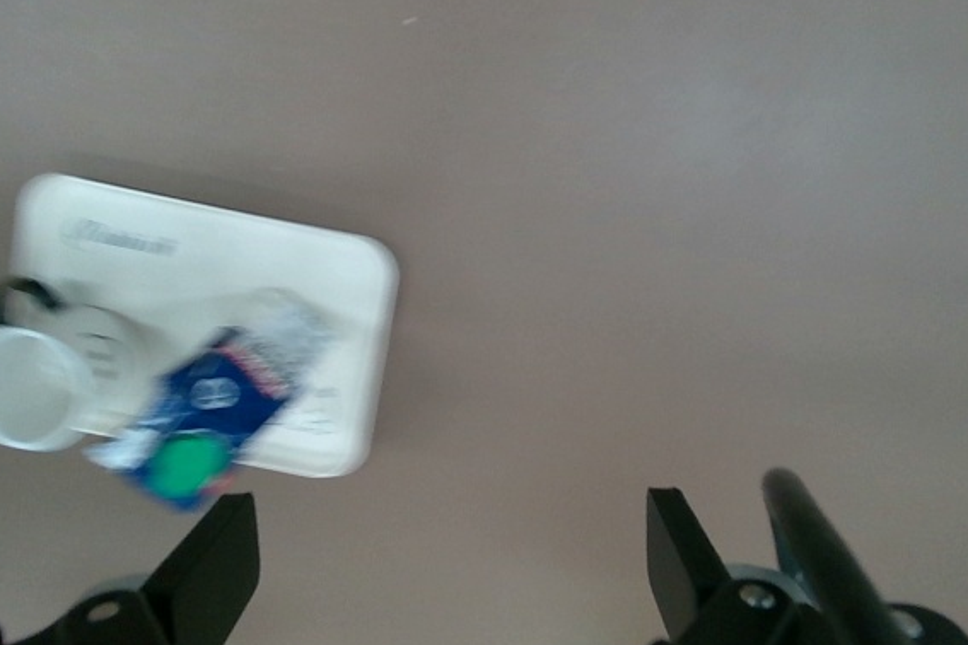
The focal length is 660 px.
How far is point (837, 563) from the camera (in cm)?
11.6
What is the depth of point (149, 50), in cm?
53.2
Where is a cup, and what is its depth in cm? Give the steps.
Location: (26, 384)
Edge pixels: (13, 446), (70, 306)
Size in pixels = sqrt((70 - 13)^2 + (446 - 306)^2) = 151 px
Actual size ≈ 11.1 cm
Distance from the camera = focal length * actual size / size in pixels = 660 * 11.1 / 151 = 48.5 cm
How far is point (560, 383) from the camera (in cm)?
58.4
